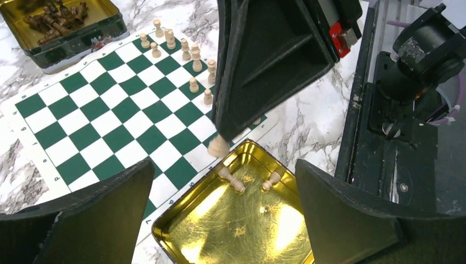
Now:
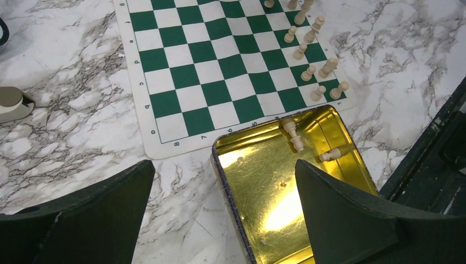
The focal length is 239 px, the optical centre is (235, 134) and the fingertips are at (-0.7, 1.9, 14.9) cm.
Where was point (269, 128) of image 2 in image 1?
[207, 182]
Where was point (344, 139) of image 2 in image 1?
[275, 163]
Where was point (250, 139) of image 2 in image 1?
[193, 201]
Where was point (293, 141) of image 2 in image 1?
[232, 184]
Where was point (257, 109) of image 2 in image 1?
[189, 169]
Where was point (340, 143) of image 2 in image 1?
[274, 166]
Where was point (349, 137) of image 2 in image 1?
[277, 160]
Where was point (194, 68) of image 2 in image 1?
[116, 158]
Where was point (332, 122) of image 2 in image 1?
[258, 151]
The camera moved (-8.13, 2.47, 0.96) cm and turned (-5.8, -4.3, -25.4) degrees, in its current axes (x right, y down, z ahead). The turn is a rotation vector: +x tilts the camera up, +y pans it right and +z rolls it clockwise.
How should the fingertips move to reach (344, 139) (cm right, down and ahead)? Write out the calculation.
Same point in image 1: (275, 163)
Lens distortion: small
With the camera's turn undone = (275, 163) rotated by (5.8, 4.3, 25.4) degrees = (281, 158)
Disparity in x = 281 - 344 = -63 px
Pixels from centre = 281 - 235 = 46 px
Depth = (focal length * move right - pixels from centre * move ahead) / disparity = (239 * (-8.13) - 46 * 0.96) / (-63) = (-1943.07 - 44.16) / (-63) = -1987.23 / (-63) = 31.5 cm
Right of the camera ≈ 14.5 cm
Down from the camera ≈ 0.7 cm
From the fingertips = (right, down, depth) - fingertips = (14.5, 0.7, 31.5) - (-0.7, 1.9, 14.9) = (15.2, -1.2, 16.6) cm
If I closed now, would that point be between the fingertips? no
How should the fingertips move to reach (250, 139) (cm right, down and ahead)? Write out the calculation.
Same point in image 1: (193, 201)
Lens distortion: small
With the camera's turn undone = (193, 201) rotated by (5.8, 4.3, 25.4) degrees = (193, 156)
Disparity in x = 193 - 250 = -57 px
Pixels from centre = 193 - 235 = -42 px
Depth = (focal length * move right - pixels from centre * move ahead) / disparity = (239 * (-8.13) - (-42) * 0.96) / (-57) = (-1943.07 - (-40.32)) / (-57) = -1902.75 / (-57) = 33.4 cm
Right of the camera = (x - centre x) * depth / focal length = (250 - 235) * 33.4 / 239 = 2.1 cm
Down from the camera = (y - centre y) * depth / focal length = (139 - 134) * 33.4 / 239 = 0.7 cm
From the fingertips = (right, down, depth) - fingertips = (2.1, 0.7, 33.4) - (-0.7, 1.9, 14.9) = (2.8, -1.2, 18.5) cm
If I closed now, would that point be between the fingertips? no
